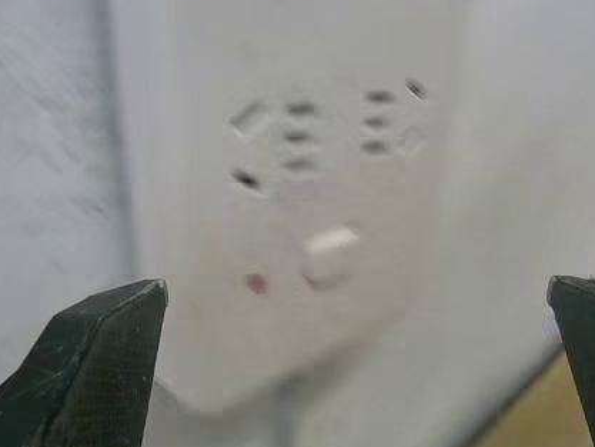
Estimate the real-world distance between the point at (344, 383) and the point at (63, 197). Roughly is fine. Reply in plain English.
Straight-line distance, the point at (344, 383) to the point at (63, 197): 6 inches.

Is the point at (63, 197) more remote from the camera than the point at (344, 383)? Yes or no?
no

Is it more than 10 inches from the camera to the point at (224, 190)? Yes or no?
no

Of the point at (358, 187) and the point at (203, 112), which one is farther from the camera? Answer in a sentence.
Between the point at (203, 112) and the point at (358, 187), the greater distance from the camera belongs to the point at (358, 187).

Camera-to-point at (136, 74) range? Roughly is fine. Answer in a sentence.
The range from the camera to the point at (136, 74) is 4 inches.

